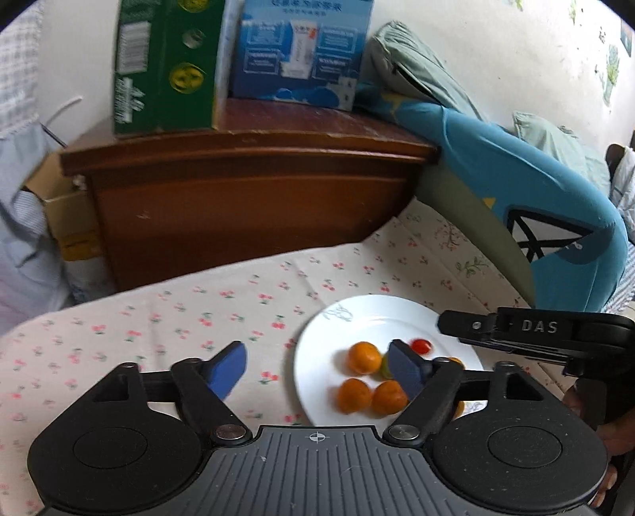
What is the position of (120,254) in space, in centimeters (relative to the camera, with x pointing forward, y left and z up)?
(32.5, 25.9, 2.6)

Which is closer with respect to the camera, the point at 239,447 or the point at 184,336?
the point at 239,447

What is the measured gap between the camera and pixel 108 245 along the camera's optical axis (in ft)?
1.018

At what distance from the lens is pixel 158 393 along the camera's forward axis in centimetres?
8.3

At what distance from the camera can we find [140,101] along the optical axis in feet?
0.716

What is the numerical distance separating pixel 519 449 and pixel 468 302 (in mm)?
334

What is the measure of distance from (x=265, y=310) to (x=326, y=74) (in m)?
0.428

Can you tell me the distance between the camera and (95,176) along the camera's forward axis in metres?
0.250

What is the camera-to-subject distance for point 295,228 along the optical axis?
0.406 metres

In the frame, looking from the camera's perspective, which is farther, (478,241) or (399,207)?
(399,207)

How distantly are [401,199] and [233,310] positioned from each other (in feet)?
0.978

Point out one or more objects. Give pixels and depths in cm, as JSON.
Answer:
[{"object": "green cardboard carton", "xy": [167, 68], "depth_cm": 20.6}]

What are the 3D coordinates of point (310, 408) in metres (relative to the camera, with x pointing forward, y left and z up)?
(0.229, 0.006, -0.112)

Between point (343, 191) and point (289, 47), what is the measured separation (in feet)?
1.018

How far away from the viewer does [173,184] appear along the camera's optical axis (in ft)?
0.977

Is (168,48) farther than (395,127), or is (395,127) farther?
(395,127)

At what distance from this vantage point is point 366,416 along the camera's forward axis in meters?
0.238

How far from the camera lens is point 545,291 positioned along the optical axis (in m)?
0.254
